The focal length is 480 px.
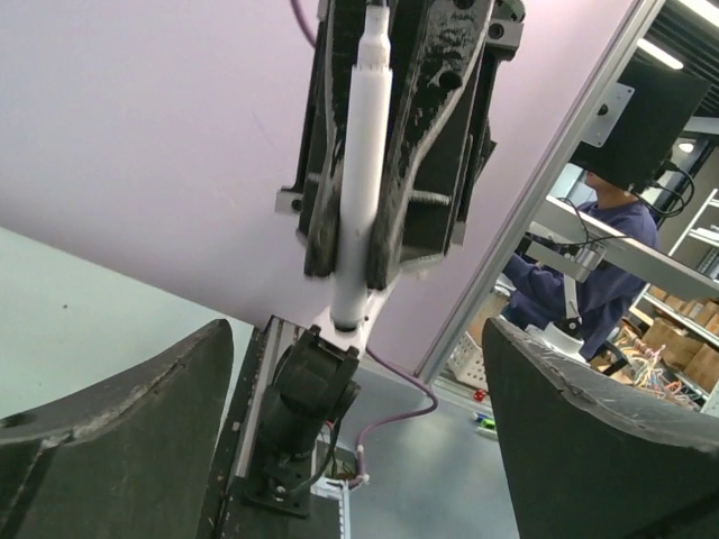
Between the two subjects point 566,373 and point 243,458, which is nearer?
point 566,373

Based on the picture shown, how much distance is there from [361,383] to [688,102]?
730mm

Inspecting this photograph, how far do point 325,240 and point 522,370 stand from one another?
5.5 cm

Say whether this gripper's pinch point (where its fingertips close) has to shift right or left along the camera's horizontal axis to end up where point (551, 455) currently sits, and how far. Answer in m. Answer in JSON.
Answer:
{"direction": "right", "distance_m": 0.038}

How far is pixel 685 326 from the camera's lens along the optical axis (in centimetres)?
412.8

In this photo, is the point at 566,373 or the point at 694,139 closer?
the point at 566,373

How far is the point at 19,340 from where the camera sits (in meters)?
0.53

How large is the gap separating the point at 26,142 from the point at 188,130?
0.779 ft

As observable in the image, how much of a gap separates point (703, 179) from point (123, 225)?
523.4 centimetres

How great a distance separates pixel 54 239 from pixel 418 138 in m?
0.80

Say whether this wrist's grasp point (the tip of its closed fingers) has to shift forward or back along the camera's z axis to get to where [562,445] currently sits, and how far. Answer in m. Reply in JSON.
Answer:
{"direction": "back", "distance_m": 0.061}

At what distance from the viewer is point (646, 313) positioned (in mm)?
4451

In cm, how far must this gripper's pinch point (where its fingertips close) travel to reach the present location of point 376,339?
73.9

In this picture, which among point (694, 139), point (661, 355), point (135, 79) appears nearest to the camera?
point (135, 79)

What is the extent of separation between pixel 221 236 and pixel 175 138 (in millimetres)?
165

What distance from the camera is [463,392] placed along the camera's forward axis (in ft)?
3.07

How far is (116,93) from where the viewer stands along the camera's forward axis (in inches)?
27.87

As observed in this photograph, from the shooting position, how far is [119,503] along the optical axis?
79 mm

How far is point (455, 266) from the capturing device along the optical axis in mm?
842

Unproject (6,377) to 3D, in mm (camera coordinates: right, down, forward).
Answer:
(-349, 107, 478)

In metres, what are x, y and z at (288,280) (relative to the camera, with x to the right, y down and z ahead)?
(-0.122, 0.018, 0.829)

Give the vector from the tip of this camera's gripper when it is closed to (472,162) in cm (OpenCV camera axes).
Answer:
(4.6, -6.2, 4.6)

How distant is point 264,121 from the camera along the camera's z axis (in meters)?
0.74

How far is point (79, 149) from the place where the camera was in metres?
0.73

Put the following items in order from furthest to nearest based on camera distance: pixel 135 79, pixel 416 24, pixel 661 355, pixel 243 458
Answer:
pixel 661 355
pixel 135 79
pixel 243 458
pixel 416 24

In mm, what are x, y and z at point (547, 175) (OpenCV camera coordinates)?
(308, -154, 785)

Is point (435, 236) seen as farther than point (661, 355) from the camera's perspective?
No
